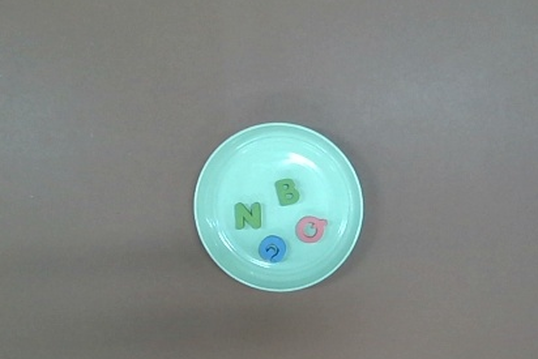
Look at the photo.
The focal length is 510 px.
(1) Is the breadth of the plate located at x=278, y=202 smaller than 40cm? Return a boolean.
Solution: true
